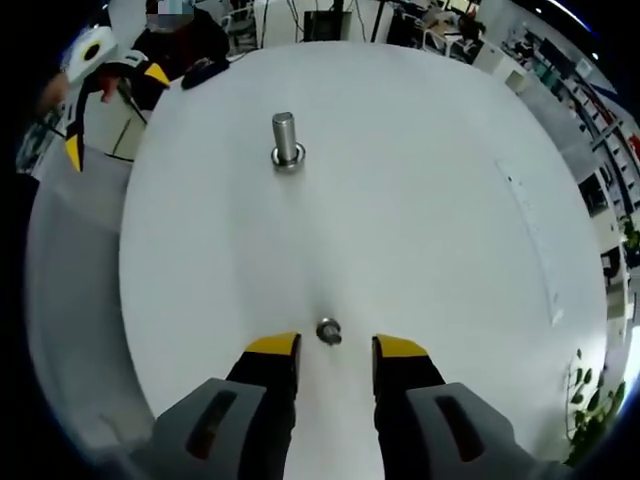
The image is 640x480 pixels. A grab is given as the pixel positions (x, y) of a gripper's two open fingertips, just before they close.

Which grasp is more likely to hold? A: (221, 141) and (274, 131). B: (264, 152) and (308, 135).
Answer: B

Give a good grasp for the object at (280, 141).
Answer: [[264, 147], [307, 140]]

